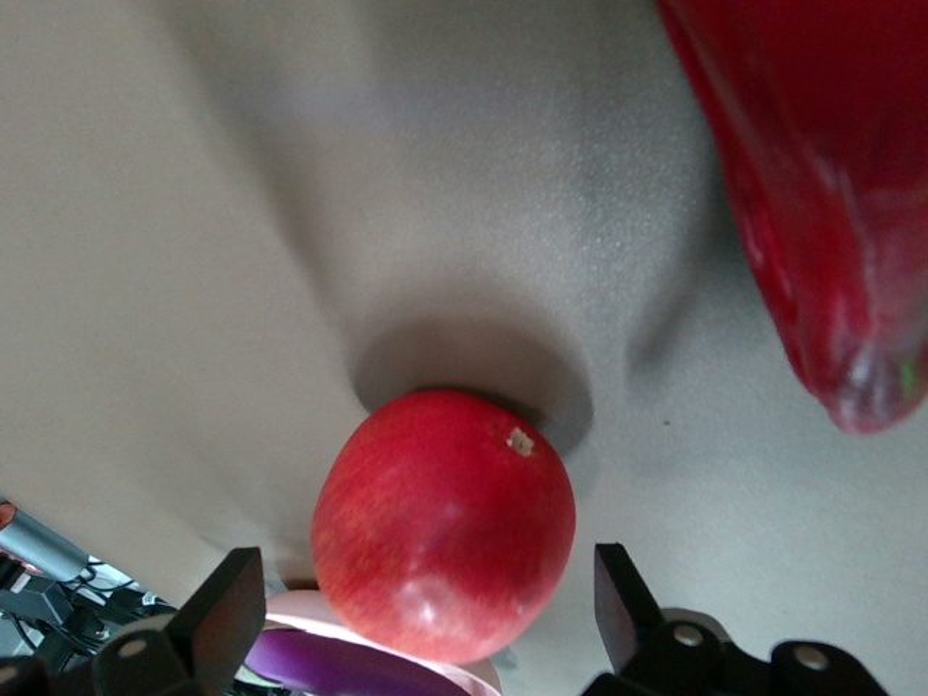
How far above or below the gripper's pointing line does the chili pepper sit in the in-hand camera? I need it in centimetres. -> up by 10.2 cm
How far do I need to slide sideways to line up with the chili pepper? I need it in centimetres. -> right by 5.1 cm
